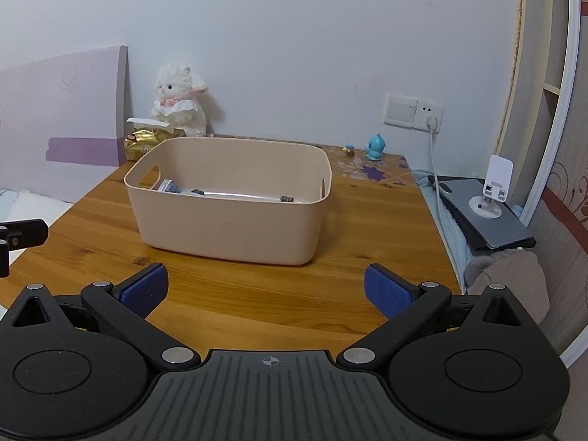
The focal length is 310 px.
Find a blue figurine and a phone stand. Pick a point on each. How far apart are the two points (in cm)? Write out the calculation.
Blue figurine: pixel (375, 147), depth ≈ 77.1 cm
Phone stand: pixel (486, 211), depth ≈ 64.5 cm
Difference in the image plane ≈ 32.2 cm
Depth difference = 77.1 − 64.5 = 12.6 cm
Straight-line distance = √(difference in the image plane² + depth difference²) = √(32.2² + 12.6²) = 34.6 cm
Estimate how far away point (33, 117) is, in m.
0.87
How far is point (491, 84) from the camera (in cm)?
68.2
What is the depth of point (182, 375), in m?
0.05
